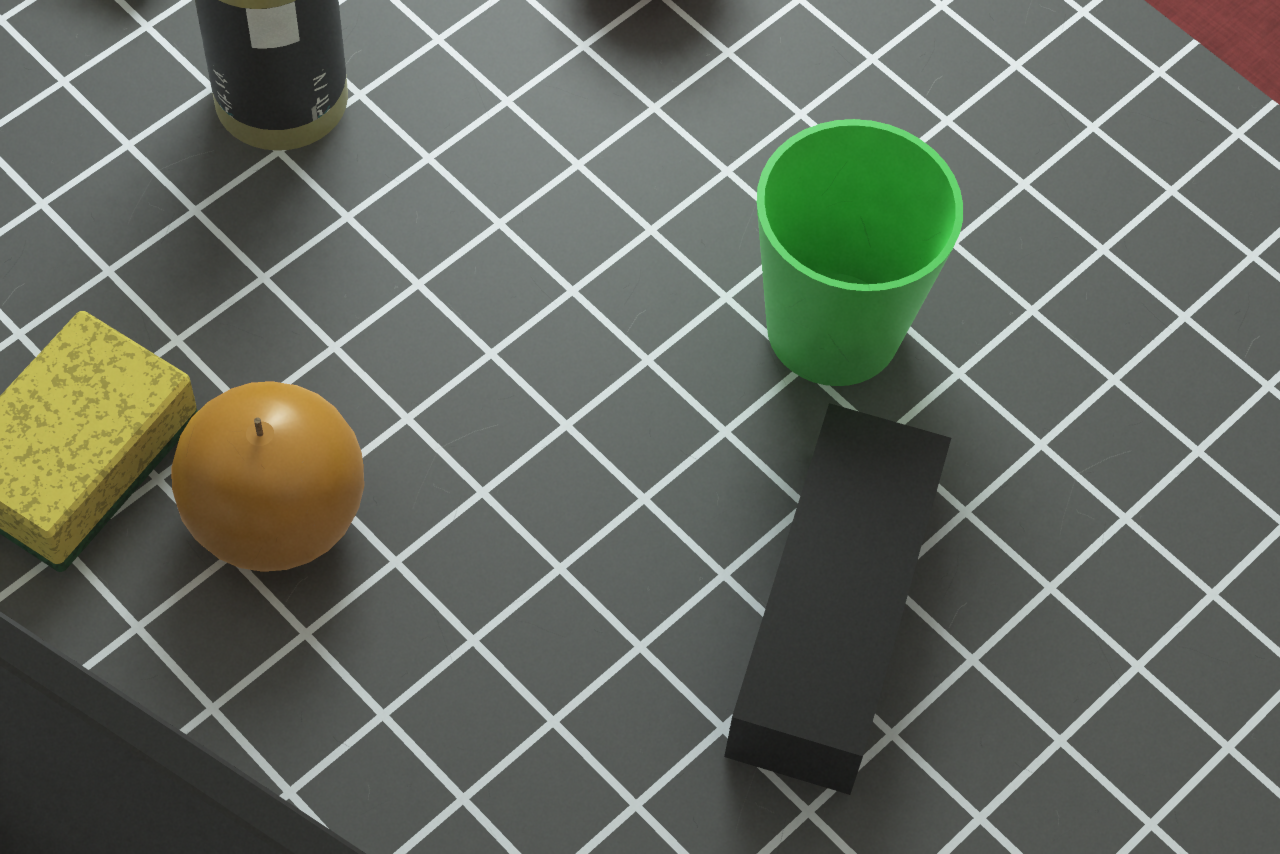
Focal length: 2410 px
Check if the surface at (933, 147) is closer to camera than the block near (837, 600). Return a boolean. False
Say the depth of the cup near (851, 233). 1006 millimetres
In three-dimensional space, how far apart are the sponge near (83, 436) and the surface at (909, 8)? 426 millimetres
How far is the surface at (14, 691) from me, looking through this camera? 433 millimetres
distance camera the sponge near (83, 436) 941 millimetres
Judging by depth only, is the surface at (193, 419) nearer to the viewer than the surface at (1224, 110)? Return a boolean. True
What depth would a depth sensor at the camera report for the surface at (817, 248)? 1012 millimetres
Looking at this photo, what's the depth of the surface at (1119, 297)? 1031 millimetres
